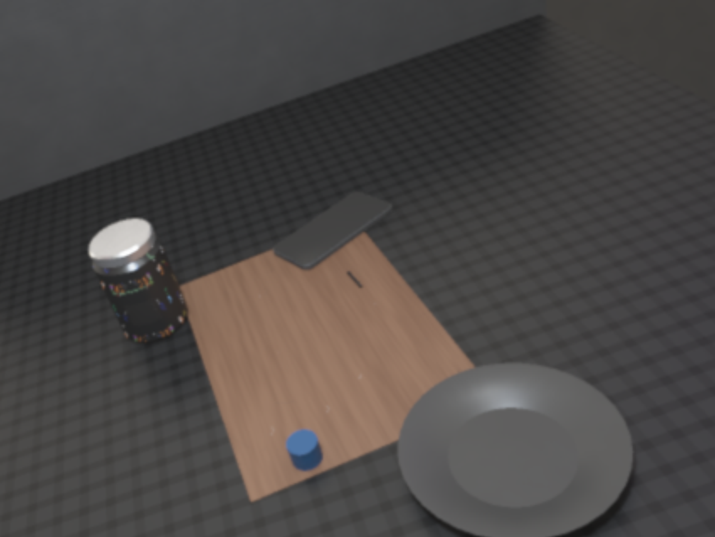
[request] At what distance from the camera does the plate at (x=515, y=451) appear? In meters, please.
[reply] ~0.646m
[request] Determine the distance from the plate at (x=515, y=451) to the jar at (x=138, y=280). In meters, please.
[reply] ~0.393m
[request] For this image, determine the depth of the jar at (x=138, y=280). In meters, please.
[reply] ~0.796m
